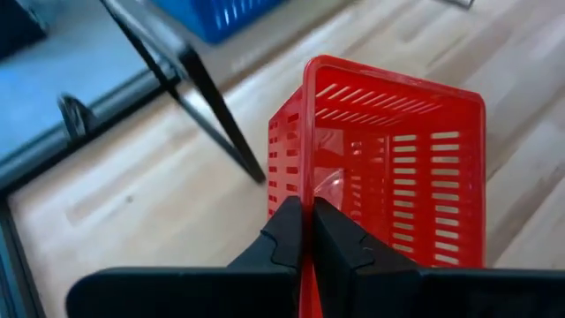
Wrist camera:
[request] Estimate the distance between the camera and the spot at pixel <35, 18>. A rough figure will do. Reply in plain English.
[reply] Close to 2.2 meters.
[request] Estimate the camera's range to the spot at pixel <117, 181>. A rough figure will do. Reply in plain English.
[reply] Somewhere near 0.3 meters.
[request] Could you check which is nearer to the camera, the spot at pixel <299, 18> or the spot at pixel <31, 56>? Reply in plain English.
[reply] The closer one is the spot at pixel <299, 18>.
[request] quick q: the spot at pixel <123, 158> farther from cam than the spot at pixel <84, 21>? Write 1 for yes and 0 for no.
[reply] 0
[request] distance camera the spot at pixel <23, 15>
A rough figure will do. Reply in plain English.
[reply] That's 2.0 meters.
